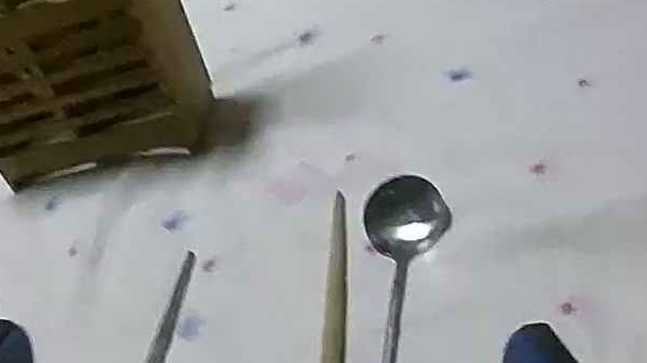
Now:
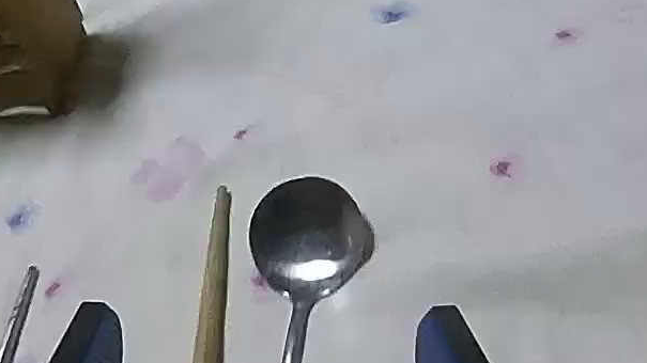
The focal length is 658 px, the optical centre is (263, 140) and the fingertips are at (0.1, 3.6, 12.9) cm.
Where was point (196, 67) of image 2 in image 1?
[308, 116]
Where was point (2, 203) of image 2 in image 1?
[157, 213]
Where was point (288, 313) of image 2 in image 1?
[392, 266]
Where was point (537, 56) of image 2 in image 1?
[565, 97]
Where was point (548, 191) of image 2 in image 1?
[572, 180]
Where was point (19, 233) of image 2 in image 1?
[175, 231]
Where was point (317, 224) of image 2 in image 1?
[411, 200]
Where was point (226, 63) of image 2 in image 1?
[332, 113]
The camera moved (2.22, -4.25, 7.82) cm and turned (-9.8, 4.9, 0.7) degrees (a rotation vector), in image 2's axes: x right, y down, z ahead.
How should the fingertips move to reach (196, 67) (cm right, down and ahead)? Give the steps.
Match in image 1: (308, 116)
Lens distortion: small
Corrected for the turn = (308, 116) rotated by (9.8, -4.9, -0.7) degrees = (251, 1)
Shift in y = 1 - 67 = -66 px
Pixels from centre = 1 - 140 = -139 px
Depth = (focal length * move down - pixels from centre * move ahead) / shift = (658 * (-4.25) - (-139) * 7.82) / (-66) = (-2796.5 - (-1086.98)) / (-66) = -1709.52 / (-66) = 25.9 cm
Right of the camera = (x - centre x) * depth / focal length = (196 - 263) * 25.9 / 658 = -2.6 cm
Down from the camera = (y - centre y) * depth / focal length = (67 - 140) * 25.9 / 658 = -2.9 cm
Offset = (right, down, depth) - fingertips = (-2.6, -2.9, 25.9) - (0.1, 3.6, 12.9) = (-2.7, -6.5, 13.0) cm
Between the fingers? no
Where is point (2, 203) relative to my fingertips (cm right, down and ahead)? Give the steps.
Match in image 1: (157, 213)
Lens distortion: large, but it mostly cancels out here
Corrected for the turn = (157, 213) rotated by (9.8, -4.9, -0.7) degrees = (99, 102)
Shift in y = 102 - 203 = -101 px
Pixels from centre = 102 - 140 = -38 px
Depth = (focal length * move down - pixels from centre * move ahead) / shift = (658 * (-4.25) - (-38) * 7.82) / (-101) = (-2796.5 - (-297.16)) / (-101) = -2499.34 / (-101) = 24.7 cm
Right of the camera ~ -10.4 cm
Down from the camera ~ 2.5 cm
Offset = (right, down, depth) - fingertips = (-10.4, 2.5, 24.7) - (0.1, 3.6, 12.9) = (-10.5, -1.1, 11.8) cm
Between the fingers? no
